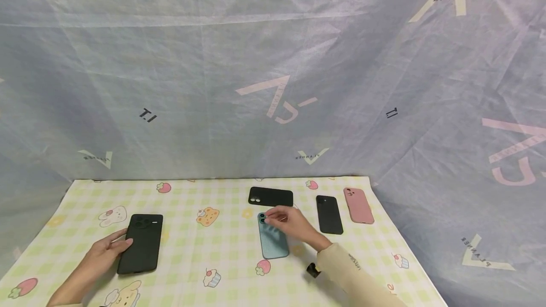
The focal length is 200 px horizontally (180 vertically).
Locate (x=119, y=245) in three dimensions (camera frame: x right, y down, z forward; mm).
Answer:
(-354, 236, 468)

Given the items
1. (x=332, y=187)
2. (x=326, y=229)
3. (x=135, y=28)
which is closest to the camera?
(x=135, y=28)

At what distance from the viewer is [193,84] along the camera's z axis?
0.394 meters

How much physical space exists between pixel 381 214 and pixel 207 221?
56.4 cm

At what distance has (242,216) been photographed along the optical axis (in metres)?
0.614

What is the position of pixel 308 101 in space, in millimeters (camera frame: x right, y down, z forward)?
(86, -137, 483)

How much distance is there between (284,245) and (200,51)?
0.550m

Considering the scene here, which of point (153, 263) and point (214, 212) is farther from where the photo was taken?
point (214, 212)

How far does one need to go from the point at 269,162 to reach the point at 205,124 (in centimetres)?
26.5

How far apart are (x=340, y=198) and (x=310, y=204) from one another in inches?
4.68

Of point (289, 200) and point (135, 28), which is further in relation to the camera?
point (289, 200)

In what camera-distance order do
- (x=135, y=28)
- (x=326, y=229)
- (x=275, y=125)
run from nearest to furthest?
(x=135, y=28), (x=275, y=125), (x=326, y=229)

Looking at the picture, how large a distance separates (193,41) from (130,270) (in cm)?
54.9

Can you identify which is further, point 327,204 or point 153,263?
point 327,204

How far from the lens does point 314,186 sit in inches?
29.51

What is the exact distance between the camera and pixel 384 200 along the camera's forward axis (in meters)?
0.751

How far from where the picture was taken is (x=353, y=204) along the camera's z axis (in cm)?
69.7

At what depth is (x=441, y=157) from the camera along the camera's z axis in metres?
0.546

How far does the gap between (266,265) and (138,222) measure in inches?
14.18

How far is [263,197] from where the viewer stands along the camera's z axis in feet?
2.217

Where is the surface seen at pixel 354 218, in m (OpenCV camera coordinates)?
(0.267, 0.235, 0.656)

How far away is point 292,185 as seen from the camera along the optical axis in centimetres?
74.1

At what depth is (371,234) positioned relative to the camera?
24.35 inches
